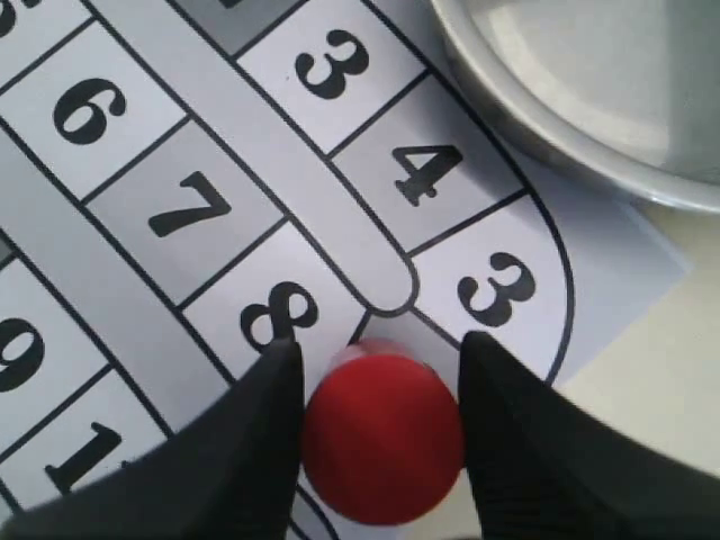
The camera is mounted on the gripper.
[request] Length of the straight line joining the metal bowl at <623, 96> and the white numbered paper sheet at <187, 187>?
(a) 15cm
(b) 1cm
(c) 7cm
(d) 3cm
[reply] (a)
